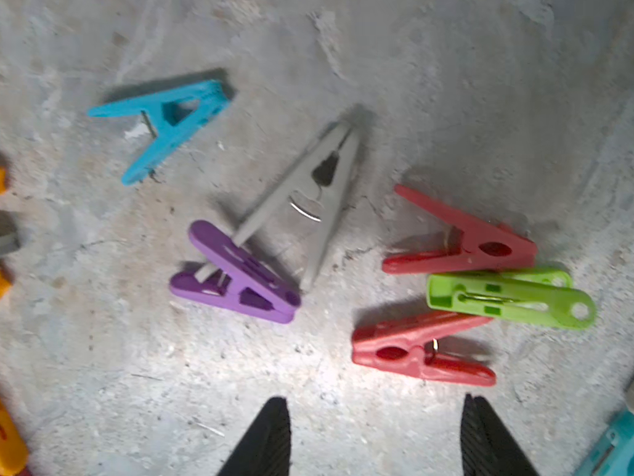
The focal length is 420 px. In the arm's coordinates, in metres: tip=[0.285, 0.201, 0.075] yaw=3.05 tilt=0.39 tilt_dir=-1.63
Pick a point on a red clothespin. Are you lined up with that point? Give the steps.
Red clothespin: pixel (419, 351)
Going straight down, the gripper lands at: (367, 306)
Error right in the image ≈ 0.019 m
Error up in the image ≈ -0.011 m
Image right, in the arm's axes = (cos(yaw), sin(yaw)) = (cos(3.05), sin(3.05)) = (-0.996, 0.091)
Image up, in the arm's axes = (-sin(yaw), cos(yaw)) = (-0.091, -0.996)
Move = error right * image right + error up * image up = 0.019 * (-0.996, 0.091) + (-0.011) * (-0.091, -0.996) = (-0.018, 0.013) m
New position = tip + move = (0.285, 0.201) + (-0.018, 0.013) = (0.267, 0.214) m
Distance to move = sqrt((-0.018)^2 + 0.013^2) = 0.022 m
Lined up (within 0.02 m)? 0.022 >= 0.02, so no
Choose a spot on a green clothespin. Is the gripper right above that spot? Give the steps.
Green clothespin: pixel (509, 298)
Going straight down, the gripper lands at: (367, 306)
Error right in the image ≈ 0.049 m
Error up in the image ≈ 0.010 m
Image right, in the arm's axes = (cos(yaw), sin(yaw)) = (cos(3.05), sin(3.05)) = (-0.996, 0.091)
Image up, in the arm's axes = (-sin(yaw), cos(yaw)) = (-0.091, -0.996)
Move = error right * image right + error up * image up = 0.049 * (-0.996, 0.091) + 0.010 * (-0.091, -0.996) = (-0.050, -0.006) m
New position = tip + move = (0.285, 0.201) + (-0.050, -0.006) = (0.235, 0.195) m
Distance to move = sqrt((-0.050)^2 + (-0.006)^2) = 0.050 m
Lined up (within 0.02 m)? 0.050 >= 0.02, so no
